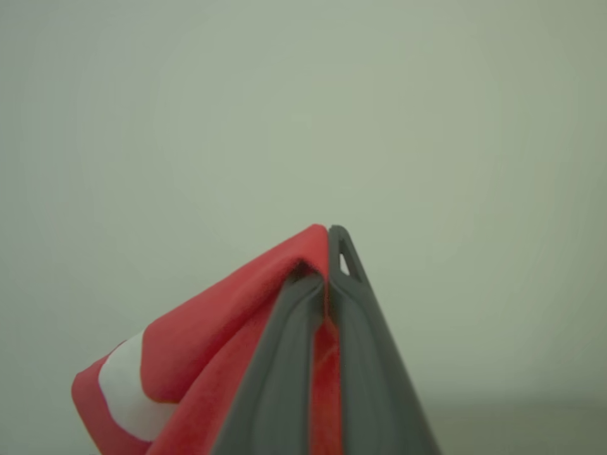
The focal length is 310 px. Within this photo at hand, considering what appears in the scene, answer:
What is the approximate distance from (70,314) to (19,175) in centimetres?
23.8

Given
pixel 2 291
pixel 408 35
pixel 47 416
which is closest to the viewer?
pixel 408 35

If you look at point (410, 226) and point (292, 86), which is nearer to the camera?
point (292, 86)

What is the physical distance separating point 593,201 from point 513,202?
17.1 cm

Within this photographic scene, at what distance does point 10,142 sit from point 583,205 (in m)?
0.96

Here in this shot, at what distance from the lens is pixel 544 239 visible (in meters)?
0.58

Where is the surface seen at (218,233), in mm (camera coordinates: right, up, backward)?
(-137, -10, -522)

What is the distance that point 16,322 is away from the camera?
53.4 centimetres

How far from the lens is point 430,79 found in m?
0.47

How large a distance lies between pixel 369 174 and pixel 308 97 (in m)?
0.15

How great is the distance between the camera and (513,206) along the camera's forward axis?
0.55 m

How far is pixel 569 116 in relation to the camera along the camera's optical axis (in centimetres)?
51.1

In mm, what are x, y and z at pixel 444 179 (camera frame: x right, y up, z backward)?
(239, 81, -524)

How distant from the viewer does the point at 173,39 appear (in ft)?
1.43

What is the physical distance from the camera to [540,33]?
1.532 ft

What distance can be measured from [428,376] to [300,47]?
2.141 feet

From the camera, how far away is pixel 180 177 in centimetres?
49.2

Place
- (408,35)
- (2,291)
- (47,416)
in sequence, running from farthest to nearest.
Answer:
(47,416) > (2,291) > (408,35)

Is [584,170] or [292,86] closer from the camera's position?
[292,86]

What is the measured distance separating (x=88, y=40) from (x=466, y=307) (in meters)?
0.76

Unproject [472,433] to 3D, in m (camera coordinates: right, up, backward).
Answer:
(0.260, -0.317, -0.471)

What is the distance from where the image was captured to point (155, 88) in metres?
0.45

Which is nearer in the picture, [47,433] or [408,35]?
[408,35]
